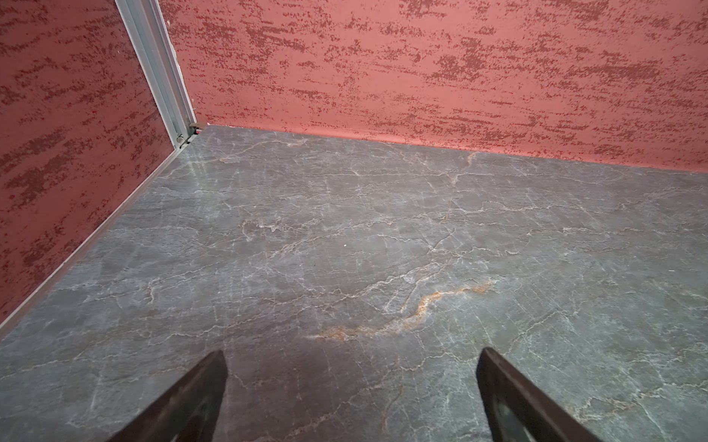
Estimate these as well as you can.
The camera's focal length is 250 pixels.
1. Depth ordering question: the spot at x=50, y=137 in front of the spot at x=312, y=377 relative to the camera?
No.
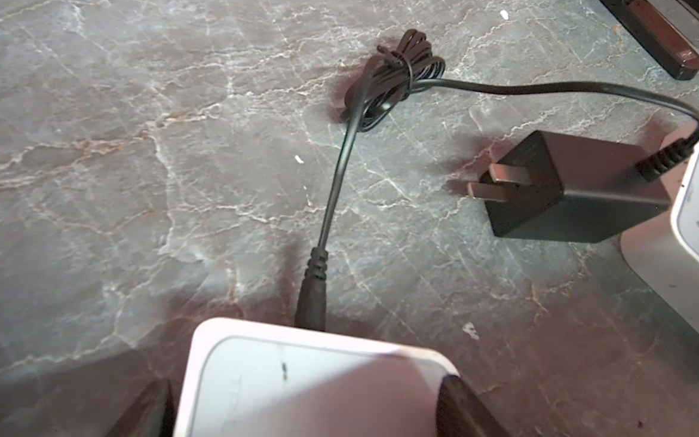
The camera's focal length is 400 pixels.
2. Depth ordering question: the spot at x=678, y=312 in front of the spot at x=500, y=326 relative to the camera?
No.
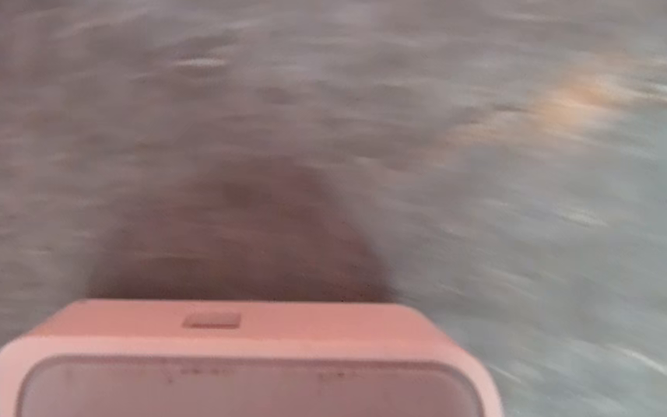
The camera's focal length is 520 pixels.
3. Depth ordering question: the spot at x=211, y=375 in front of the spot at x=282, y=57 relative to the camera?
Yes.
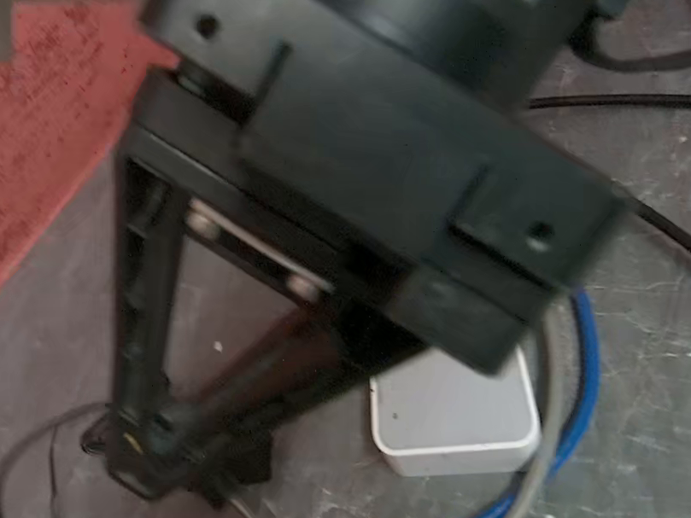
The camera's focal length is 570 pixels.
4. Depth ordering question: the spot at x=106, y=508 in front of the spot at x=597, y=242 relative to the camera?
No.
